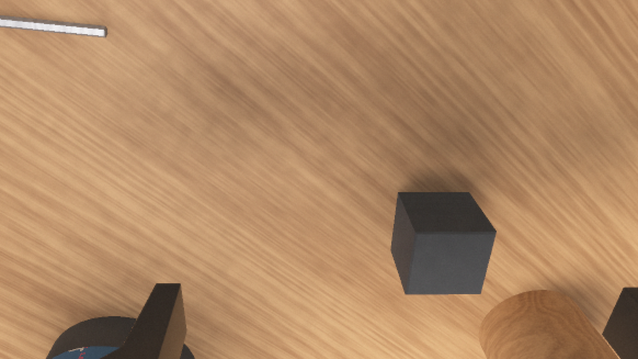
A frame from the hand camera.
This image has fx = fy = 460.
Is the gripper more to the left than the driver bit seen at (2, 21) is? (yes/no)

No.

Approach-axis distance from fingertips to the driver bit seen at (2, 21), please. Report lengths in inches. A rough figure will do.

2 inches.

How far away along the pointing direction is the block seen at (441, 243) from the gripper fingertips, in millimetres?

32 millimetres.

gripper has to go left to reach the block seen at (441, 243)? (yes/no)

No.

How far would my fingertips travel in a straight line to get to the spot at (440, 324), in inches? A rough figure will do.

4 inches.

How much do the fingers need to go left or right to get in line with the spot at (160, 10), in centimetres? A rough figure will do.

Left: 6 centimetres.

